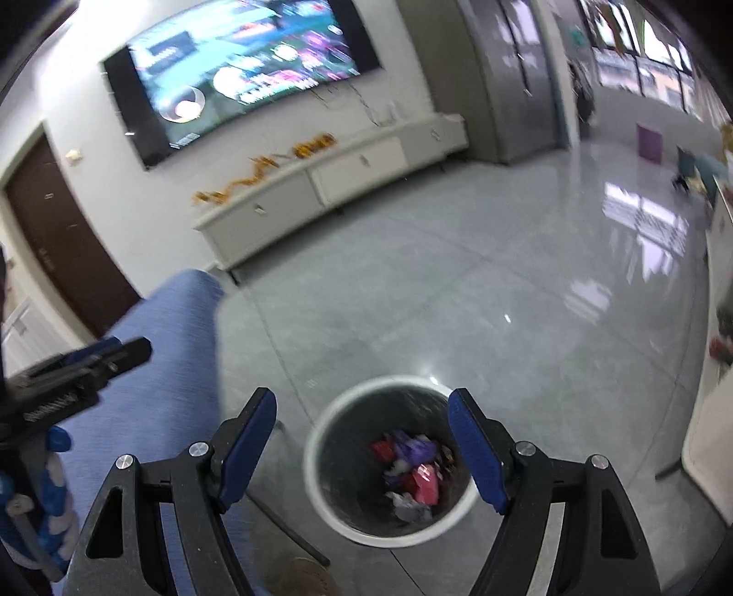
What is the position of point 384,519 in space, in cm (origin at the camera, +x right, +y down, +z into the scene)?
(3.8, 34.2, 39.3)

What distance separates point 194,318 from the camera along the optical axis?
35.7 centimetres

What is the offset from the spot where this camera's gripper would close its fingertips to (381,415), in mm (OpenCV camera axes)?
(33, 125, 325)

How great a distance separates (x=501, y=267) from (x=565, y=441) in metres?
0.640

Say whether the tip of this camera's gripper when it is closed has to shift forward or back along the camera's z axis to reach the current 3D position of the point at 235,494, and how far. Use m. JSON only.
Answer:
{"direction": "back", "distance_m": 0.058}

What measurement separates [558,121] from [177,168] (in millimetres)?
2886

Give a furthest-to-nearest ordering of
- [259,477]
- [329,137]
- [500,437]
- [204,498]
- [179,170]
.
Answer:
1. [329,137]
2. [179,170]
3. [259,477]
4. [500,437]
5. [204,498]

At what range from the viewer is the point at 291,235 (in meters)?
1.654

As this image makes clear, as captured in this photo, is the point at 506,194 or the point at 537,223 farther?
the point at 506,194

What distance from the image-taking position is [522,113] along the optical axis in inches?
52.69

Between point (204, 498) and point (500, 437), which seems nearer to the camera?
point (204, 498)

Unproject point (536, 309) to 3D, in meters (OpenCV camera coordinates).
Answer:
(0.524, -0.030, 0.731)

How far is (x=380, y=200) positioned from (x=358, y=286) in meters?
0.833

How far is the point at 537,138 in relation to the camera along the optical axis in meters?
1.523

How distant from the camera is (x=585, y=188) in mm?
1141

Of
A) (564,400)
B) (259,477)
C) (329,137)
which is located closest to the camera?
(564,400)

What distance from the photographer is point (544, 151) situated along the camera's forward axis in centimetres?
168.0

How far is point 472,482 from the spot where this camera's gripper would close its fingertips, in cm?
25.0

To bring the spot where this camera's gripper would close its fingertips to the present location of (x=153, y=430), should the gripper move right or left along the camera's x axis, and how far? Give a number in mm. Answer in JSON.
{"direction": "left", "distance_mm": 214}

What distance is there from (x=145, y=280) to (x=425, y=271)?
63.86 inches

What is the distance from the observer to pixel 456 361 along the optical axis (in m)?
0.711

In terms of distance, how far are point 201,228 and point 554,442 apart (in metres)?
1.569

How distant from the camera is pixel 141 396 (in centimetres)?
25.8

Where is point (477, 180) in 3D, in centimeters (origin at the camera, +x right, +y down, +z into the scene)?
(72.0, -86.2, 149.4)

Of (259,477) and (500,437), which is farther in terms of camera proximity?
(259,477)

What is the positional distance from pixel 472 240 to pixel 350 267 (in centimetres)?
53.0

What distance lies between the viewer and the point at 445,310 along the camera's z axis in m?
0.848
